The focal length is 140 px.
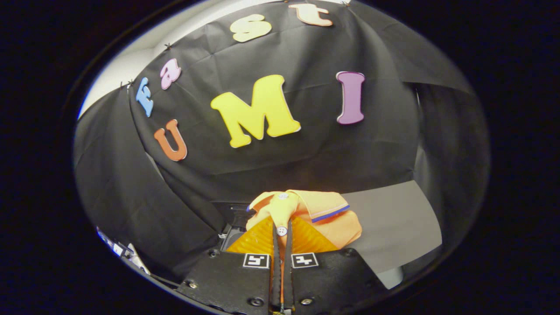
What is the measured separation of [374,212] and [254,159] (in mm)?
613

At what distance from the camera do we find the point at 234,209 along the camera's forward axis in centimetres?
49.3

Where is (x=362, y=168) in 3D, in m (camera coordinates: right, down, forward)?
(0.402, 0.051, 0.649)

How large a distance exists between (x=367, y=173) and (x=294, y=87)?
0.61m

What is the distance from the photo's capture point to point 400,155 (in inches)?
19.55

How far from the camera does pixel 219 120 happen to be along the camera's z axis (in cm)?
56.8

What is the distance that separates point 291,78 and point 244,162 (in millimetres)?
508

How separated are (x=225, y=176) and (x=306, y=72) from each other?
2.437 feet

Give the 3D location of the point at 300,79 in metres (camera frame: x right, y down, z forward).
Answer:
(0.058, -0.320, 0.416)

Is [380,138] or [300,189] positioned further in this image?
[300,189]

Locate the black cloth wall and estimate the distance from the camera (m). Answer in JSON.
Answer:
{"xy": [175, 210], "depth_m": 0.839}

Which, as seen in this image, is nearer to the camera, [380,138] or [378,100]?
[378,100]

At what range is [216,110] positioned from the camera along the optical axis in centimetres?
53.3

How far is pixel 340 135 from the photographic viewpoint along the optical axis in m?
0.55

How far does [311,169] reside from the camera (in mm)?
706

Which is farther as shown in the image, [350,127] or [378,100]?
[350,127]

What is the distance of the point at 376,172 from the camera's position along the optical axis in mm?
636

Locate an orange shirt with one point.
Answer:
(326,214)

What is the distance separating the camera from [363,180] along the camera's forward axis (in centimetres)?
71.4
